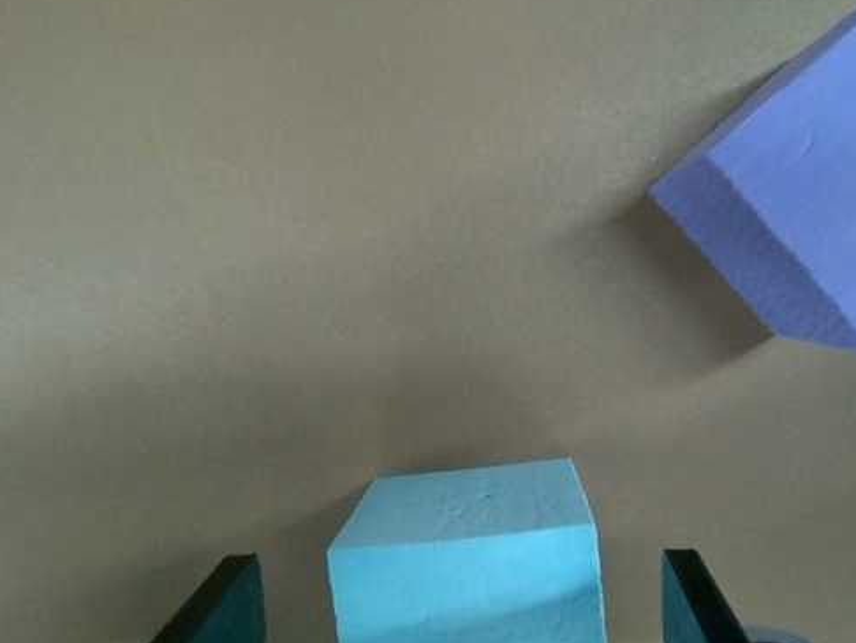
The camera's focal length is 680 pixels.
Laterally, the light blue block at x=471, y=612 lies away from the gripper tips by 3 millimetres right.
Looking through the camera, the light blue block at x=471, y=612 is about 145 millimetres away.
